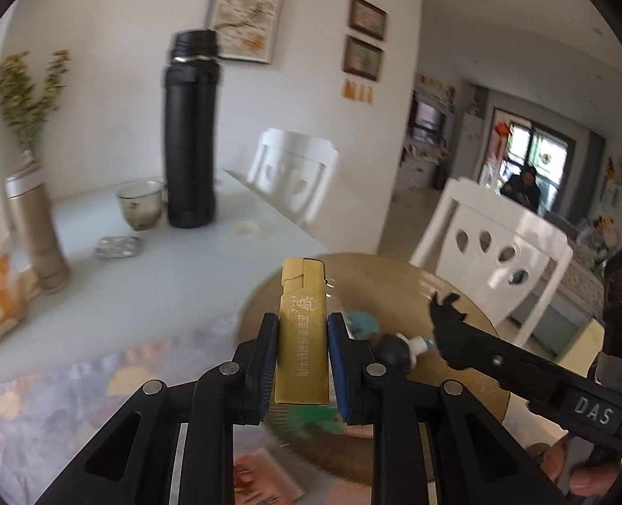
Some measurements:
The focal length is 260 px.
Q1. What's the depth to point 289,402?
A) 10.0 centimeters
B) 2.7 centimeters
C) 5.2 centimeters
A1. A

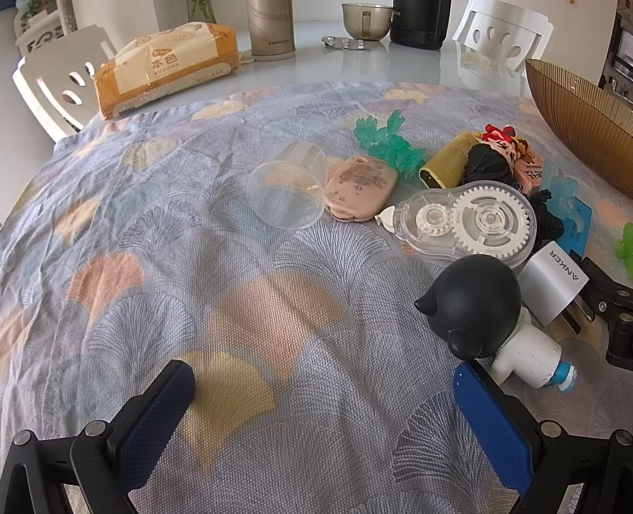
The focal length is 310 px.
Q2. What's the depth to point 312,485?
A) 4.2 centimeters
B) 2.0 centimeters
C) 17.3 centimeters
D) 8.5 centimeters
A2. D

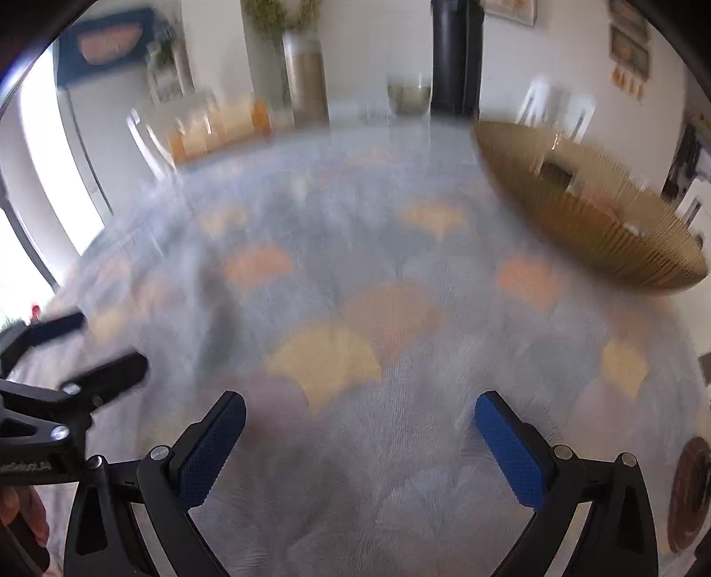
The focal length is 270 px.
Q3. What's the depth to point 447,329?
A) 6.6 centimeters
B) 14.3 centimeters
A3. B

